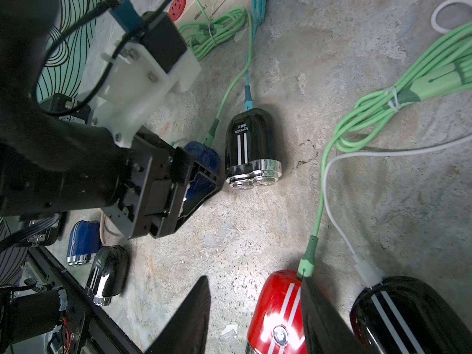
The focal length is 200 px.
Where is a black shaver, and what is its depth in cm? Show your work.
Location: (254, 167)
Edges: (242, 112), (256, 185)
Apparent size = √((256 − 242)² + (185 − 112)²) = 74 px
True size ≈ 7.0 cm
Distance from the camera = focal length × true size / apparent size = 200 × 7.0 / 74 = 18.9 cm
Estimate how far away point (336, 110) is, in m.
0.181
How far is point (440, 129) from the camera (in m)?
0.142
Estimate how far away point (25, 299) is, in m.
0.326
